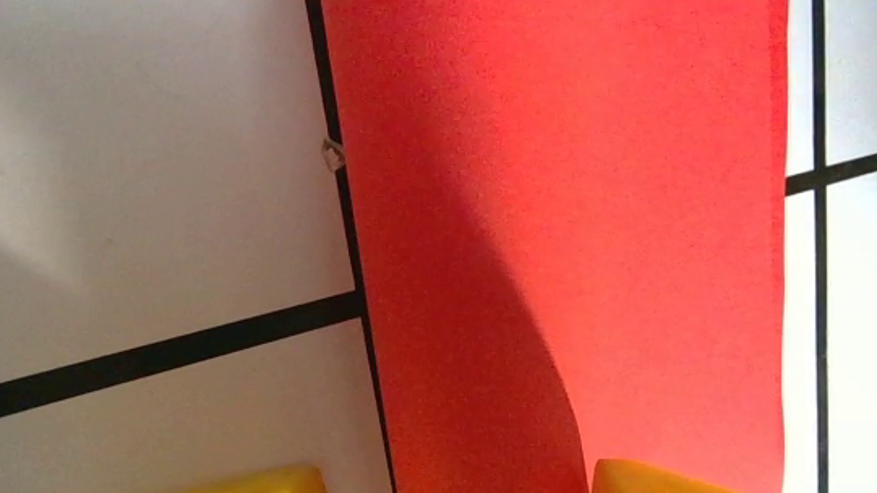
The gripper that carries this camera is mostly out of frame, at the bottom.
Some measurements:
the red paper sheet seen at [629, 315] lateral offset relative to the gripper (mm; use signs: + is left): -31
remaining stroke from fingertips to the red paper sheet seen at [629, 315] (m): 0.03
